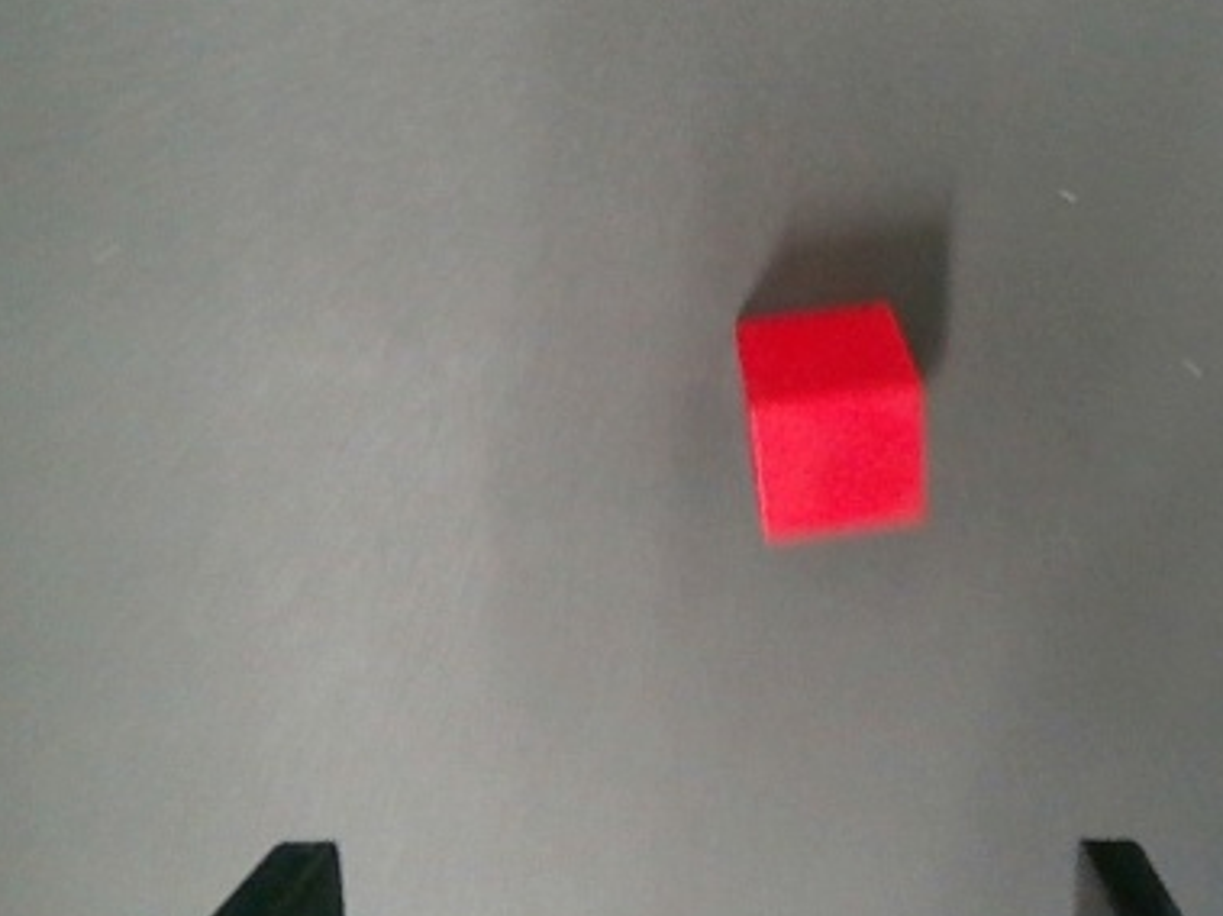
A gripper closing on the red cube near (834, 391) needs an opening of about 3 centimetres.
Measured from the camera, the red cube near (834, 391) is 25 centimetres away.
